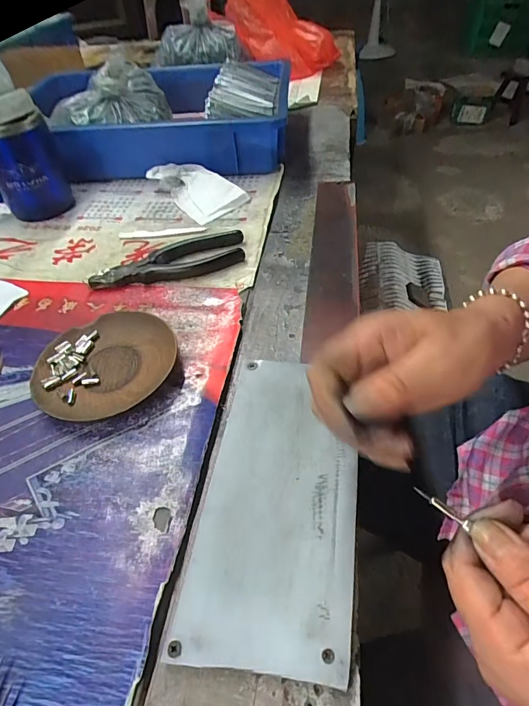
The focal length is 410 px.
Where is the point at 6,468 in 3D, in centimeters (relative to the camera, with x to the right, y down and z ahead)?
(-18.5, 8.3, 29.2)

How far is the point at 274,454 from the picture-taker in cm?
27.6

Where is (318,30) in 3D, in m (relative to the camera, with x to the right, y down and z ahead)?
(0.111, -0.667, 0.844)

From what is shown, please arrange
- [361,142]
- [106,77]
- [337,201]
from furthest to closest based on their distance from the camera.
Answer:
[361,142], [106,77], [337,201]

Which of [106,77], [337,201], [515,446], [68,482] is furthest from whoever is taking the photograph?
[106,77]

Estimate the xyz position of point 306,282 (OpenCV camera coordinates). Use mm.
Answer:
(42, -70, 406)

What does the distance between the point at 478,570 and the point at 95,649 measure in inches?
7.84

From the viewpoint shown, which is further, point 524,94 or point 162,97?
point 524,94

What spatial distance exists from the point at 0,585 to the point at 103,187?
1.641ft

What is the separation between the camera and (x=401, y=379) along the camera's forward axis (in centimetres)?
21.2

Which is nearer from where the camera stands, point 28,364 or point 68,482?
point 68,482

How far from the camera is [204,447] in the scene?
28.6 centimetres

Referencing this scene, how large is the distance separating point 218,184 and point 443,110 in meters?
2.318

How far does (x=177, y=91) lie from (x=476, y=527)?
84.1 centimetres

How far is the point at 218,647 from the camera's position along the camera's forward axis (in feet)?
0.680

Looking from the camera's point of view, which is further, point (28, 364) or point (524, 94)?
point (524, 94)

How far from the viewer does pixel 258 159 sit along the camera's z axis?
1.819 ft

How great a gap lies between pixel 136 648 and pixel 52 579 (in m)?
0.068

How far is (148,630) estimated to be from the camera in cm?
21.8

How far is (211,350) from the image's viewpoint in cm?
35.3

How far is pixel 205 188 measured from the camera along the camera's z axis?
521 mm

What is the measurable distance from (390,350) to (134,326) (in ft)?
0.772

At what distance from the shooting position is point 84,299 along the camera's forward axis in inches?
16.21
